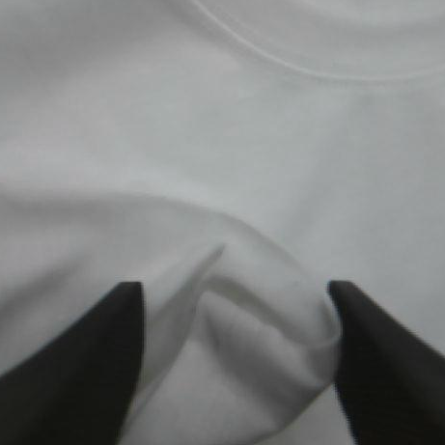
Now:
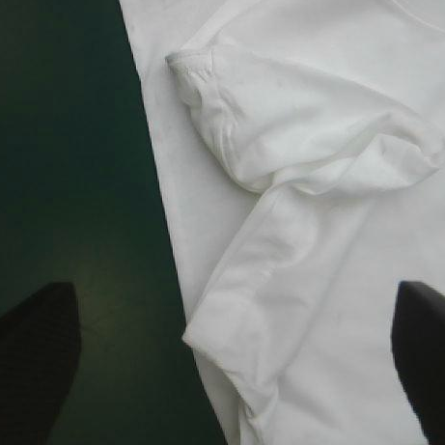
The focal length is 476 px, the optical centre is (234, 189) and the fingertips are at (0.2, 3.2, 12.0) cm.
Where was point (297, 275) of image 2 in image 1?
out of view
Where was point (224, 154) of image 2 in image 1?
out of view
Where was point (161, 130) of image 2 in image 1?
out of view
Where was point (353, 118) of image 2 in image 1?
[150, 270]
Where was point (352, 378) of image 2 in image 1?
out of view
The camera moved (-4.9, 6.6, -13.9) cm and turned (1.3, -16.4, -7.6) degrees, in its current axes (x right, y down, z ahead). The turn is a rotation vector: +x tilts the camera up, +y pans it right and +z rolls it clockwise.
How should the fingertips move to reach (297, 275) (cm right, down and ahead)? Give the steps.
Match in image 1: out of view, so can't triangulate
Depth by eye: about 25.2 cm
Right of the camera = (x - centre x) * depth / focal length = (297 - 234) * 25.2 / 476 = 3.3 cm
Down from the camera = (y - centre y) * depth / focal length = (275 - 189) * 25.2 / 476 = 4.6 cm
From the fingertips = (right, down, depth) - fingertips = (3.3, 4.6, 25.2) - (0.2, 3.2, 12.0) = (3.1, 1.4, 13.2) cm
Would the fingertips close on that exact spot? no
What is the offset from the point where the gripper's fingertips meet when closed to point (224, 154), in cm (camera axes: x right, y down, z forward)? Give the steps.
Match in image 1: out of view, so can't triangulate
Depth by eye: about 25.4 cm
Right of the camera = (x - centre x) * depth / focal length = (224 - 234) * 25.4 / 476 = -0.5 cm
Down from the camera = (y - centre y) * depth / focal length = (154 - 189) * 25.4 / 476 = -1.9 cm
From the fingertips = (right, down, depth) - fingertips = (-0.5, -1.9, 25.4) - (0.2, 3.2, 12.0) = (-0.7, -5.1, 13.4) cm
Would the fingertips close on that exact spot? no
